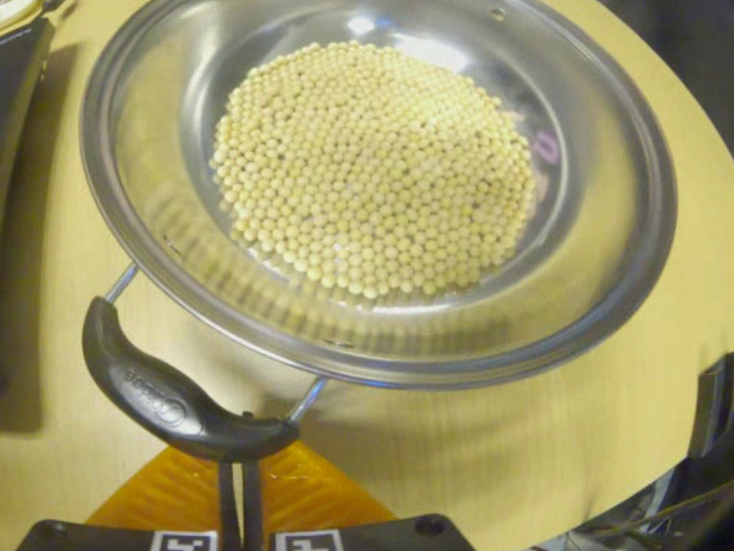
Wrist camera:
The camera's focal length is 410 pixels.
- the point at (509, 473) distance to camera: 179 millimeters
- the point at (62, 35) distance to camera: 248 millimeters
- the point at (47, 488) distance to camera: 140 millimeters
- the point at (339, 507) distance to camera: 88 millimeters
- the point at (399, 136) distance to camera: 217 millimeters
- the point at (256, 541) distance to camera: 70 millimeters
